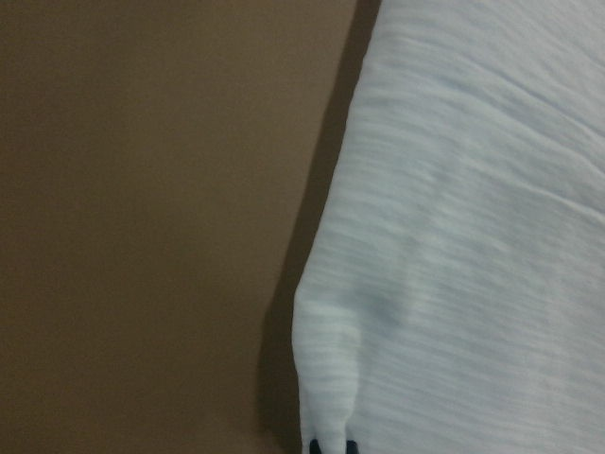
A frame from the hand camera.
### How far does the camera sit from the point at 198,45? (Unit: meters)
0.144 m.

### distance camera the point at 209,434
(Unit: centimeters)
14.1 cm from the camera.

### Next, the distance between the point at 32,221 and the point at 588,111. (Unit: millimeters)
roughly 202 mm

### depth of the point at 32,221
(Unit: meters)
Depth: 0.133 m.

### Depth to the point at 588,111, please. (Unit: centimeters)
Estimated at 17.1 cm.

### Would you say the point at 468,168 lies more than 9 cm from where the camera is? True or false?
true

